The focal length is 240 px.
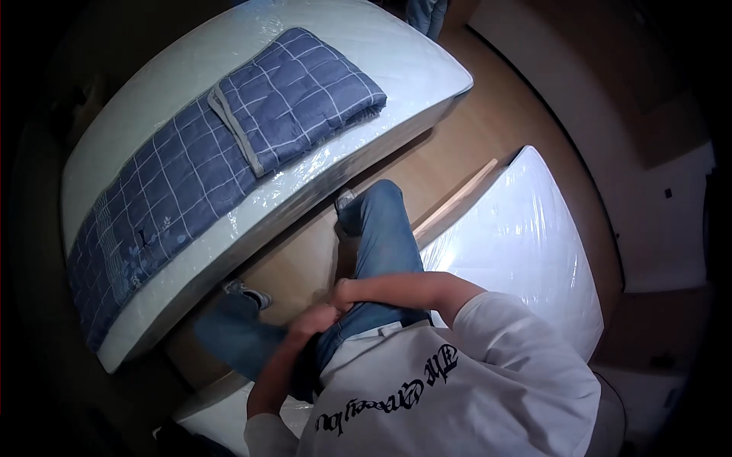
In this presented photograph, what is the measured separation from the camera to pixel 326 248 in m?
1.013

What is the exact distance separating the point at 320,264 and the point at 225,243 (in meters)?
0.518

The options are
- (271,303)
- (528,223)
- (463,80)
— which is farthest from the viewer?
(271,303)

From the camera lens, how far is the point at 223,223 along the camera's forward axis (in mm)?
525

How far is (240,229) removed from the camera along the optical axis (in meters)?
0.529

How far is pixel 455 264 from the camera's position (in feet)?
1.927

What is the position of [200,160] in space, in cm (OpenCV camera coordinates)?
(-43.9, -17.9, 49.8)

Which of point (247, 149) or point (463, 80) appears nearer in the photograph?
point (247, 149)

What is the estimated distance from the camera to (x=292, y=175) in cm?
57.1

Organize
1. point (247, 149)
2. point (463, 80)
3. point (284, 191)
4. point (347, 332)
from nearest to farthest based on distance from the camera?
point (347, 332), point (247, 149), point (284, 191), point (463, 80)

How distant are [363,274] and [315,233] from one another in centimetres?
54.7

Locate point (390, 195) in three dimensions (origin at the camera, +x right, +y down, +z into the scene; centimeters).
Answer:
(6.6, -7.8, 57.8)

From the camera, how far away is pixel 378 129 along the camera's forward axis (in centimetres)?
62.3

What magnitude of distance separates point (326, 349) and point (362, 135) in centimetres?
53.9

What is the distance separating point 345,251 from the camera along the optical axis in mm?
1022

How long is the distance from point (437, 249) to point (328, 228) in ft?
1.823

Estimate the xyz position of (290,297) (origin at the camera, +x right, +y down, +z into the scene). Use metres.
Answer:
(-0.311, 0.298, 0.926)

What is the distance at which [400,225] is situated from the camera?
55.0 centimetres

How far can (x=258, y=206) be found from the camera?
21.46 inches

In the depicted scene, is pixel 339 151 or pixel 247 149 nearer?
pixel 247 149

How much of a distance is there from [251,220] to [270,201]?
0.070 metres

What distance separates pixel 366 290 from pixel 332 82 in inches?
19.35

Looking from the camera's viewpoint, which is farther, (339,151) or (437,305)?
(339,151)
